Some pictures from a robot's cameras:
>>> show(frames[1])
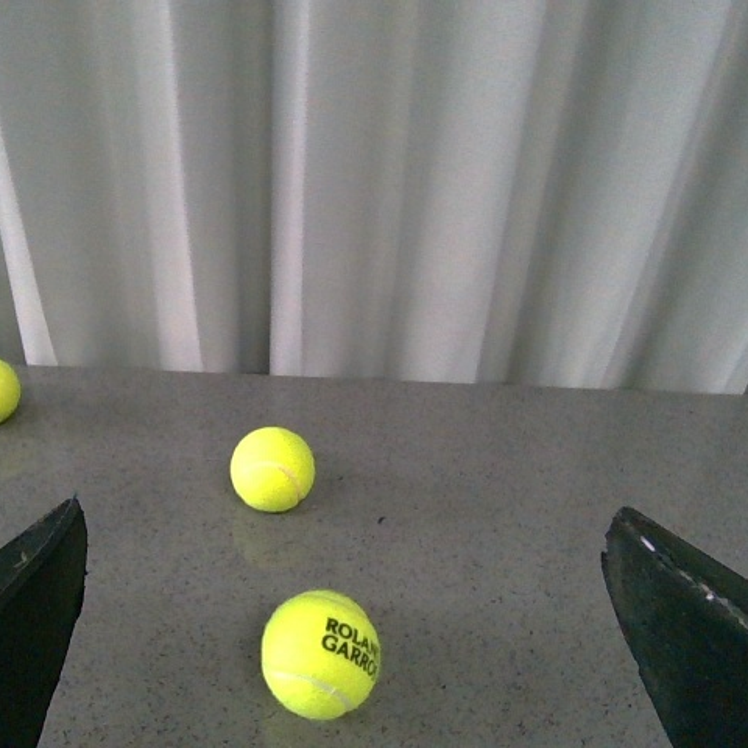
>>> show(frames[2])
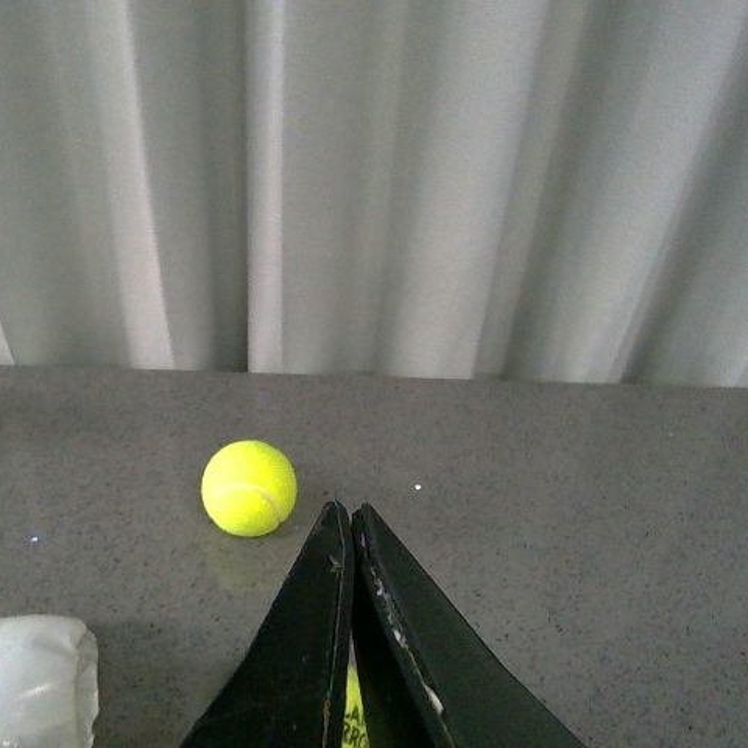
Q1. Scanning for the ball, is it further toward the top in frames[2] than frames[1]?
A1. yes

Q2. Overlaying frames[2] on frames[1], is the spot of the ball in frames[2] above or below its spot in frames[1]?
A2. above

